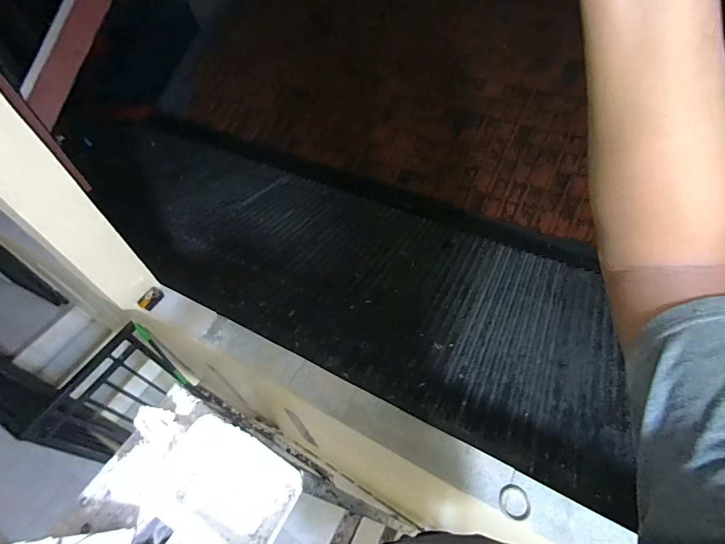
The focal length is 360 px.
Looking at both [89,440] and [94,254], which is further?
[89,440]

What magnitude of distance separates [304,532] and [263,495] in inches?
83.49

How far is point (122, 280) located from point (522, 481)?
1702mm

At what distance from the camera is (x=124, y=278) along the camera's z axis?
5.065ft

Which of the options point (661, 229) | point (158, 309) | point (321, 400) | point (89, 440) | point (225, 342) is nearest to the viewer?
point (661, 229)

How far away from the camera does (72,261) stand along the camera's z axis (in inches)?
53.82

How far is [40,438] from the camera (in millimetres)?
1726

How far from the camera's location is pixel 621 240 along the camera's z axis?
0.984 ft

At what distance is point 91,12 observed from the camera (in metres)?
1.252

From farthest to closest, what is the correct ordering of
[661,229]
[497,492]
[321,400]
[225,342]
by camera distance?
[225,342], [321,400], [497,492], [661,229]

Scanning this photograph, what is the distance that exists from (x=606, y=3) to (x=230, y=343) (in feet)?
4.995

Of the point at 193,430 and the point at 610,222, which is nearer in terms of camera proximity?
the point at 610,222

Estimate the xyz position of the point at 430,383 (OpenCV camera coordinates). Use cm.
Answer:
(47.8, 78.5, 255.5)

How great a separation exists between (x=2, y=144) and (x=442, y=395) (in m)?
2.489

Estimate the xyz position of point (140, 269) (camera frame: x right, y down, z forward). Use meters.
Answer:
(-0.973, -0.009, 1.588)

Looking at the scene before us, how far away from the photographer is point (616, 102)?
248 mm

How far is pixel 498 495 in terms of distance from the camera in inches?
45.23

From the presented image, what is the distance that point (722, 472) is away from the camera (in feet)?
0.691

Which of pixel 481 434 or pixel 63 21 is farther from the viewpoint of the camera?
pixel 481 434

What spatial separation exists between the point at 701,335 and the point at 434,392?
2440 mm

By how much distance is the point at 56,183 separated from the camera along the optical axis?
117.1 centimetres

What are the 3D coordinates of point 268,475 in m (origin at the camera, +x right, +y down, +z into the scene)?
(-0.124, 0.270, 0.481)

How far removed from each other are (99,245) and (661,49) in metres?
1.676
